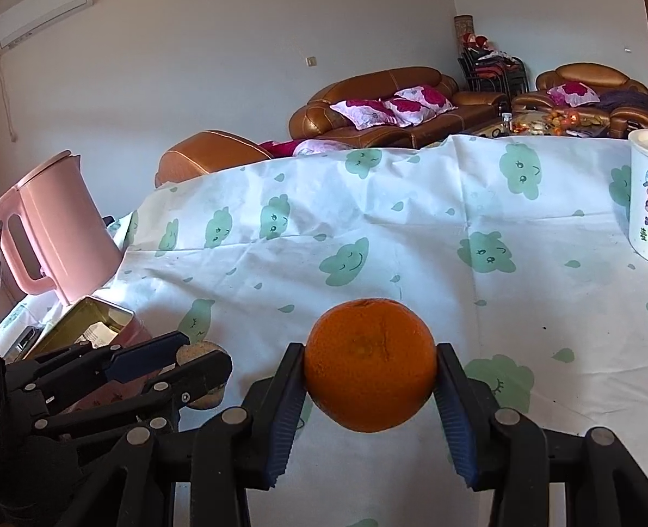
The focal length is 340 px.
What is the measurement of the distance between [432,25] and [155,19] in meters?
3.161

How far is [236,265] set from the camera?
13.77 inches

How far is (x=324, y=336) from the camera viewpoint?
0.368ft

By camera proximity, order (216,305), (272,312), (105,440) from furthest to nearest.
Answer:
(216,305), (272,312), (105,440)

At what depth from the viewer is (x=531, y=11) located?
2551 mm

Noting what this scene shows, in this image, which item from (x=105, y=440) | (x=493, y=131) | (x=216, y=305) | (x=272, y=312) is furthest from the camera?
(x=493, y=131)

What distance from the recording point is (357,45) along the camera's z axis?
2.780 m

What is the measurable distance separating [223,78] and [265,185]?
2.378 metres

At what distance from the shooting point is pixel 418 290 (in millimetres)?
232

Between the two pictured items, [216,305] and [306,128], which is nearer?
[216,305]

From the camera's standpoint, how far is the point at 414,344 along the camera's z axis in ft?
0.337

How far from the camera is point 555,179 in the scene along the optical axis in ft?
0.872

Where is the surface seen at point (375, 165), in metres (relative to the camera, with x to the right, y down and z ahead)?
(0.055, -0.108, 0.353)

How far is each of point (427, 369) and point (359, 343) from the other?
2.4 centimetres

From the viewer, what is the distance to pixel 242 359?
22.9 centimetres

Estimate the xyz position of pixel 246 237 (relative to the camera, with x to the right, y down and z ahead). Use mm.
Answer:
(-96, -31, 402)

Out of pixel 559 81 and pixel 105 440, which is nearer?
pixel 105 440

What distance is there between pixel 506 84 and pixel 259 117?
8.990 feet

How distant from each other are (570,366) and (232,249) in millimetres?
360

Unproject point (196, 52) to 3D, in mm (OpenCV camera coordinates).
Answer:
(-1027, -1581, 2042)

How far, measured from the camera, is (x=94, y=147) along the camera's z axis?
72.50 inches

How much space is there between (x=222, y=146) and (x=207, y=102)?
1.242 metres

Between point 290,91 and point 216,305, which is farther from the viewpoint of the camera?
point 290,91
